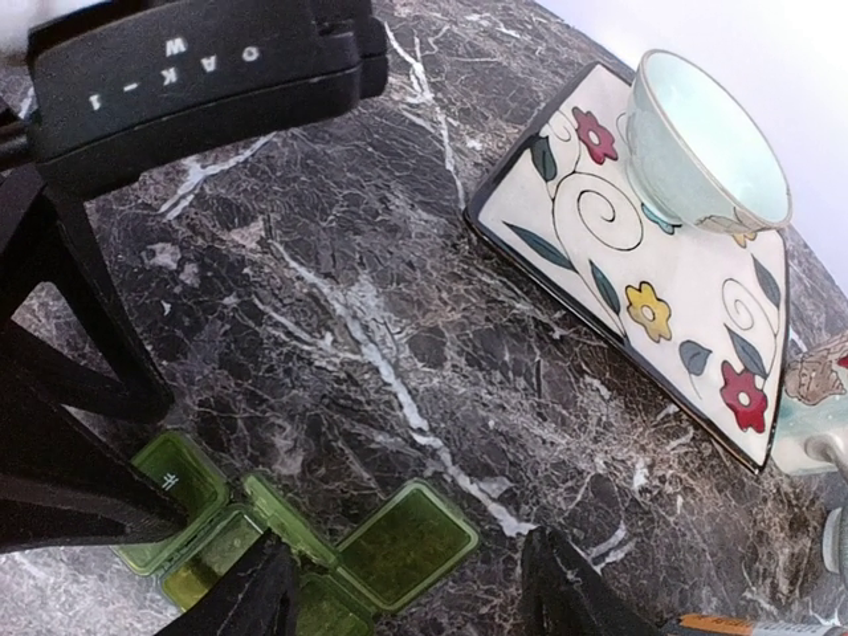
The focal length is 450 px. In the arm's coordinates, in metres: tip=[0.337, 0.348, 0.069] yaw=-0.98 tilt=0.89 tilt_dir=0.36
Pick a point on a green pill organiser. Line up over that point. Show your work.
Green pill organiser: pixel (411, 543)
Going straight down, the gripper lands at: (383, 539)
Error right in the image ≈ 0.008 m
Error up in the image ≈ -0.002 m
Image right, in the arm's axes = (cos(yaw), sin(yaw)) = (cos(-0.98), sin(-0.98)) = (0.557, -0.830)
Image up, in the arm's axes = (-sin(yaw), cos(yaw)) = (0.830, 0.557)
Move = error right * image right + error up * image up = 0.008 * (0.557, -0.830) + (-0.002) * (0.830, 0.557) = (0.003, -0.008) m
Goal = tip + move = (0.337, 0.348) + (0.003, -0.008) = (0.340, 0.340) m
Length of the move = sqrt(0.003^2 + (-0.008)^2) = 0.009 m
Lined up before moving (within 0.02 m)? 0.009 < 0.02, so yes
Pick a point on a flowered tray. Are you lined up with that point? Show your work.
Flowered tray: pixel (690, 301)
Going straight down, the gripper lands at: (383, 539)
Error right in the image ≈ 0.172 m
Error up in the image ≈ 0.106 m
Image right, in the arm's axes = (cos(yaw), sin(yaw)) = (cos(-0.98), sin(-0.98)) = (0.557, -0.830)
Image up, in the arm's axes = (-sin(yaw), cos(yaw)) = (0.830, 0.557)
Move = error right * image right + error up * image up = 0.172 * (0.557, -0.830) + 0.106 * (0.830, 0.557) = (0.184, -0.084) m
Goal = tip + move = (0.337, 0.348) + (0.184, -0.084) = (0.521, 0.264) m
Length of the move = sqrt(0.184^2 + (-0.084)^2) = 0.202 m
Lined up (within 0.02 m)? 0.202 >= 0.02, so no
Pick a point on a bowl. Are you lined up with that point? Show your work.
Bowl: pixel (705, 168)
Going straight down, the gripper lands at: (383, 539)
Error right in the image ≈ 0.130 m
Error up in the image ≈ 0.136 m
Image right, in the arm's axes = (cos(yaw), sin(yaw)) = (cos(-0.98), sin(-0.98)) = (0.557, -0.830)
Image up, in the arm's axes = (-sin(yaw), cos(yaw)) = (0.830, 0.557)
Move = error right * image right + error up * image up = 0.130 * (0.557, -0.830) + 0.136 * (0.830, 0.557) = (0.185, -0.032) m
Goal = tip + move = (0.337, 0.348) + (0.185, -0.032) = (0.522, 0.316) m
Length of the move = sqrt(0.185^2 + (-0.032)^2) = 0.188 m
Lined up (within 0.02 m)? 0.188 >= 0.02, so no
